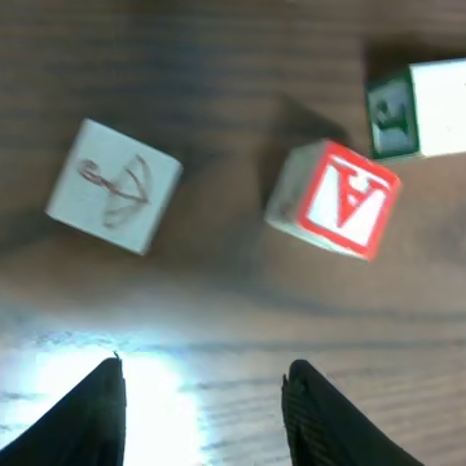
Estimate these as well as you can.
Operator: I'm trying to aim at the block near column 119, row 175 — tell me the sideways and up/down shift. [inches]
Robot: Left: 0.9in, up: 1.3in.
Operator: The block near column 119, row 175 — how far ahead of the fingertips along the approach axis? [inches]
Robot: Around 1.8in.
